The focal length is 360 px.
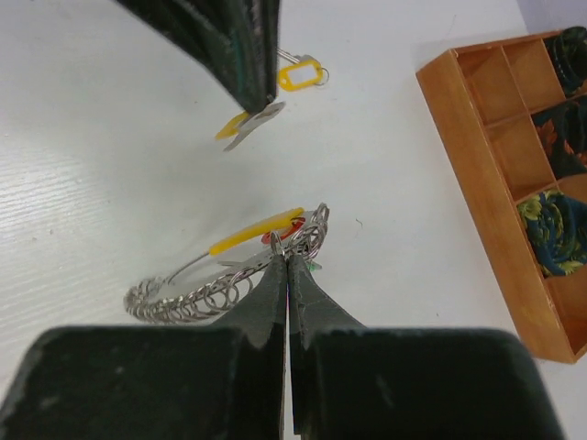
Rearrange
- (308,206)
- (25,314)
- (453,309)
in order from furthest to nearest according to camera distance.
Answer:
(453,309)
(308,206)
(25,314)

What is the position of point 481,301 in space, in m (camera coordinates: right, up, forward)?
(0.201, -0.086, 0.381)

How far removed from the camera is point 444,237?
0.38 m

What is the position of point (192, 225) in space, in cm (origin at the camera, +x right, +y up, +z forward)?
(-7.7, -0.3, 27.1)

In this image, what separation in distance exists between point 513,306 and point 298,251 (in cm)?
34.0

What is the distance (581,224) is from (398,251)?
0.684ft

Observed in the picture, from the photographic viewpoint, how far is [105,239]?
9.68 inches

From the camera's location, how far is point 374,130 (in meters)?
0.36

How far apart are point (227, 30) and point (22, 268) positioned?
20.3 cm

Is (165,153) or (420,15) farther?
(420,15)

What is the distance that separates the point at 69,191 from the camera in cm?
24.2

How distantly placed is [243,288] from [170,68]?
184 mm

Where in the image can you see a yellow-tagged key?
(250, 126)

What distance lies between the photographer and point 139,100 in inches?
10.63

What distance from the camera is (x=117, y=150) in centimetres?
25.8

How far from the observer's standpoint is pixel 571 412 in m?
0.41

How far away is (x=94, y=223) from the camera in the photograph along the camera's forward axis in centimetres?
24.5

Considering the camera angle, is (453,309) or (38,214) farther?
(453,309)
